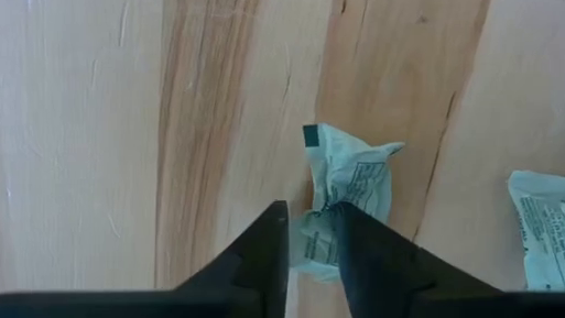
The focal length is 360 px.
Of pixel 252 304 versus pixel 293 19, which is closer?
pixel 252 304

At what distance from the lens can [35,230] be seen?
10.6 cm

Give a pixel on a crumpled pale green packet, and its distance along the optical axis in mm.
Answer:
(347,187), 103 mm

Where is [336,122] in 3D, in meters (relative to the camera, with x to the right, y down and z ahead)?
(0.015, -0.010, 0.102)

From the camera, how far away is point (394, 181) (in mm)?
110

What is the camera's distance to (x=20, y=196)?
4.02 inches

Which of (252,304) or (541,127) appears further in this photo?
(541,127)

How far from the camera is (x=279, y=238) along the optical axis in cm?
8.4

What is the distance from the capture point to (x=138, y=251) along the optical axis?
11.1 centimetres

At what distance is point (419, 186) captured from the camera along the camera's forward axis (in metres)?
0.111

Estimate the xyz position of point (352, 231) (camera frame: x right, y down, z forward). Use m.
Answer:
(0.018, 0.019, 0.092)

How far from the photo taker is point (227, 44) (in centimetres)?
9.3

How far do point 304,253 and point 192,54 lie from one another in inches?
2.61

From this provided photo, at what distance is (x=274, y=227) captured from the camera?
86mm

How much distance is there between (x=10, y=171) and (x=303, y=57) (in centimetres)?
8.8

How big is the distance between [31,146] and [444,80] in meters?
0.117

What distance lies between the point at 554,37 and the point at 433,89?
0.119ft
